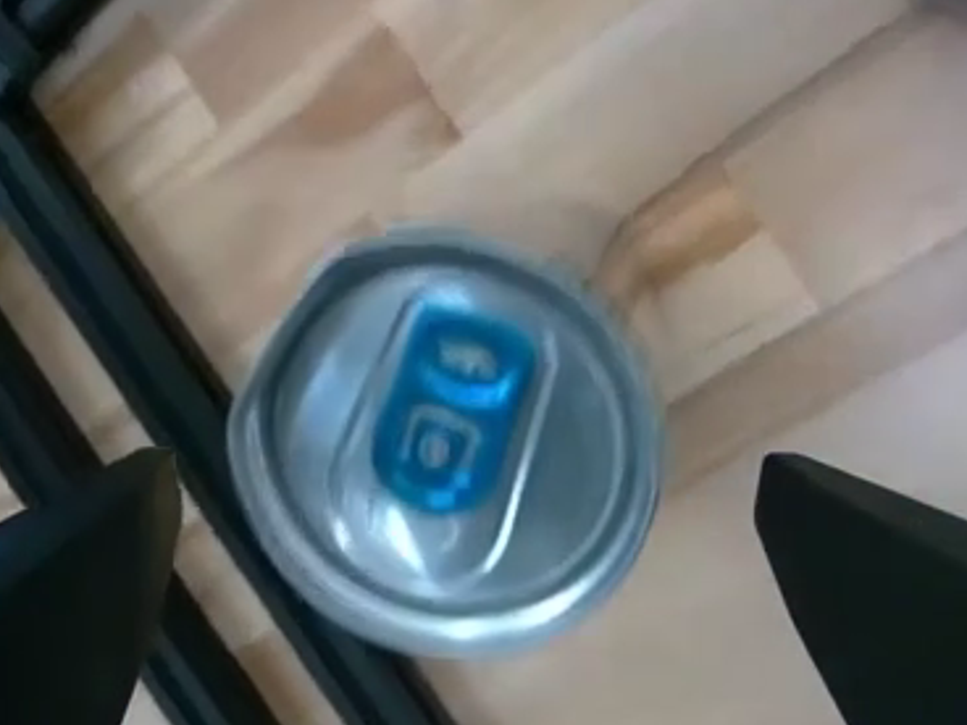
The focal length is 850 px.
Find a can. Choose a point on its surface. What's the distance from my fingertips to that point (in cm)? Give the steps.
Where the fingertips would meet: at (472, 487), depth ≈ 11.0 cm
Can: at (448, 439), depth ≈ 9.9 cm
Ahead = object depth - fingertip depth = 9.9 - 11.0 = -1.1 cm
Right of the fingertips ≈ -0.4 cm
Down from the fingertips ≈ -0.7 cm
Distance = √(ahead² + right² + down²) = √((-1.1)² + (-0.4)² + (-0.7)²) = 1.4 cm
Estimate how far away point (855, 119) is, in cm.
19.7
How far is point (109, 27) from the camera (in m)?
0.249
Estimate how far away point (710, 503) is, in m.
0.223
